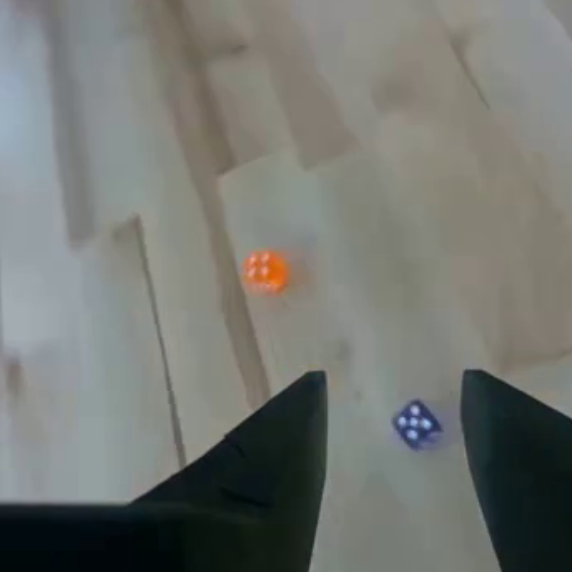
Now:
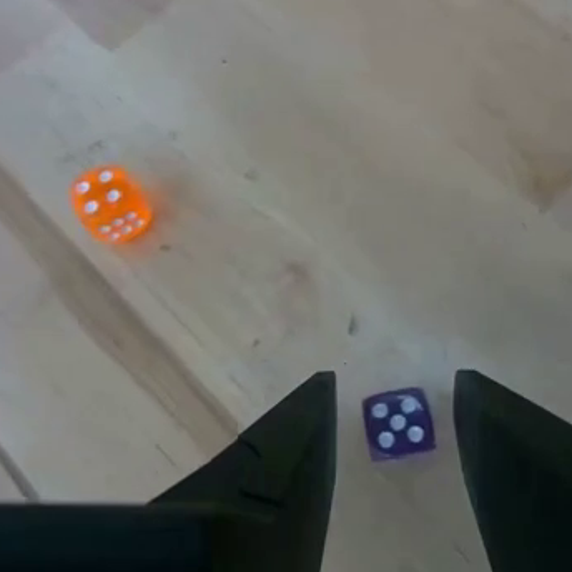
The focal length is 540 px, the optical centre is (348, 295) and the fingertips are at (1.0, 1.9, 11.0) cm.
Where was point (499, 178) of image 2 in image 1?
[485, 342]
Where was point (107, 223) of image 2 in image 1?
[258, 282]
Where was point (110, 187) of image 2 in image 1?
[265, 264]
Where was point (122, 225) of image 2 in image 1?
[265, 286]
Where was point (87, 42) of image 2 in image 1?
[295, 161]
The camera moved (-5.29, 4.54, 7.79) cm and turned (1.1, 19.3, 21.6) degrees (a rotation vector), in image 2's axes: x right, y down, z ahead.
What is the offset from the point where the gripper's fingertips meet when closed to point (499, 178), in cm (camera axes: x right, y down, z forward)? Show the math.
Match in image 1: (485, 342)
Lens distortion: small
Without the rotation = (485, 342) rotated by (-1.1, -19.3, -21.6) degrees = (314, 332)
Shift in x = 314 - 499 = -185 px
Pixels from centre = 314 - 348 = -34 px
Depth = (focal length * move right - pixels from centre * move ahead) / shift = (540 * (-5.29) - (-34) * 7.79) / (-185) = (-2856.6 - (-264.86)) / (-185) = -2591.74 / (-185) = 14.0 cm
Right of the camera = (x - centre x) * depth / focal length = (499 - 348) * 14.0 / 540 = 3.9 cm
Down from the camera = (y - centre y) * depth / focal length = (178 - 295) * 14.0 / 540 = -3.0 cm
From the fingertips = (right, down, depth) - fingertips = (3.9, -3.0, 14.0) - (1.0, 1.9, 11.0) = (2.9, -4.9, 3.0) cm
Would closing now pinch that exact spot? no
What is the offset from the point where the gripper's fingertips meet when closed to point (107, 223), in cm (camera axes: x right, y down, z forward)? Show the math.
Match in image 1: (258, 282)
Lens distortion: small
Without the rotation = (258, 282) rotated by (-1.1, -19.3, -21.6) degrees = (60, 367)
Shift in y = 367 - 223 = 144 px
Pixels from centre = 367 - 295 = 72 px
Depth = (focal length * move down - pixels from centre * move ahead) / shift = (540 * 4.54 - 72 * 7.79) / 144 = (2451.6 - 560.88) / 144 = 1890.72 / 144 = 13.1 cm
Right of the camera = (x - centre x) * depth / focal length = (107 - 348) * 13.1 / 540 = -5.8 cm
Down from the camera = (y - centre y) * depth / focal length = (223 - 295) * 13.1 / 540 = -1.7 cm
From the fingertips = (right, down, depth) - fingertips = (-5.8, -1.7, 13.1) - (1.0, 1.9, 11.0) = (-6.8, -3.6, 2.1) cm
Would closing now pinch that exact spot? no
